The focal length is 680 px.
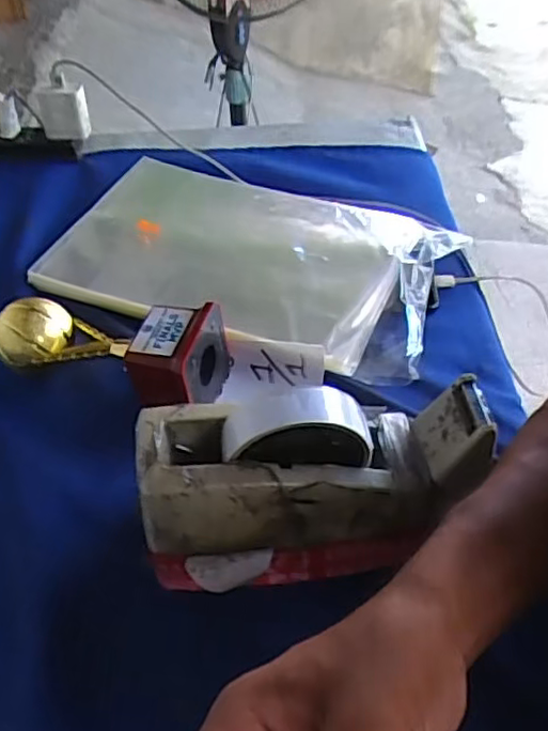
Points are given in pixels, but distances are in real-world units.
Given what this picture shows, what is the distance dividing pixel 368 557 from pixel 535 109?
2.572 metres

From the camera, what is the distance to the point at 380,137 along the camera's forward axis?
0.737 metres

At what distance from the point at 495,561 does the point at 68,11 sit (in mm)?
2288

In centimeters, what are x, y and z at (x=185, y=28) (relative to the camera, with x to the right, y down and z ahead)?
(-27.8, -105.5, 210.3)

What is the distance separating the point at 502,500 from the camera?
0.326 meters

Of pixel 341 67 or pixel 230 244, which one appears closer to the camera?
pixel 230 244

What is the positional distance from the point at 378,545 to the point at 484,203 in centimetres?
196.1

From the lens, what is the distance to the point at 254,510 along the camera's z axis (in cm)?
37.4

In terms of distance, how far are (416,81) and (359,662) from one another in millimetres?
2476

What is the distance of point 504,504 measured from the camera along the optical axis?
1.066ft

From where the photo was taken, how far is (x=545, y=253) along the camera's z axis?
1943 mm

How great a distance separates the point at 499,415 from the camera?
0.495 meters

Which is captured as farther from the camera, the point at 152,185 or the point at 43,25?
the point at 43,25

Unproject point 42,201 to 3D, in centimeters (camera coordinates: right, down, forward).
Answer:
(-23.7, -16.8, 69.1)

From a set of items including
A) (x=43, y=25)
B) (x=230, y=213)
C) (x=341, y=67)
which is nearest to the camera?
(x=230, y=213)

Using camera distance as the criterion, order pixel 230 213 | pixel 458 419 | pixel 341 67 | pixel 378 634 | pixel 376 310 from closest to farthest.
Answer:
pixel 378 634 → pixel 458 419 → pixel 376 310 → pixel 230 213 → pixel 341 67

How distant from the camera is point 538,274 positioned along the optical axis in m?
1.903

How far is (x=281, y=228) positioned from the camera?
632 millimetres

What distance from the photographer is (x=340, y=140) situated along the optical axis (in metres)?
0.747

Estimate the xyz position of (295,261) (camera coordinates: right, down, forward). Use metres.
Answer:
(0.019, -0.091, 0.595)

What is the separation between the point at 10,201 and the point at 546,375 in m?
1.370

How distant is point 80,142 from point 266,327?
1.142 feet

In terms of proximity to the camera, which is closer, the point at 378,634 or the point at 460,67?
the point at 378,634
